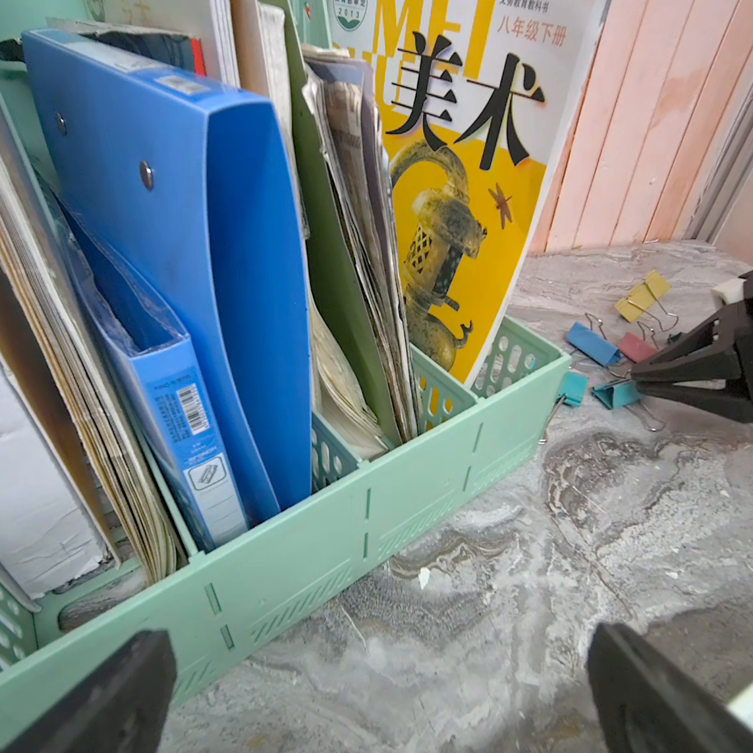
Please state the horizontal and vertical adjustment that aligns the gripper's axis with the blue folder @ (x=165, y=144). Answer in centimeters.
6.0cm to the left, then 9.0cm up

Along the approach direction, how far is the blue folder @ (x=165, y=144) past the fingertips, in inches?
3.0in

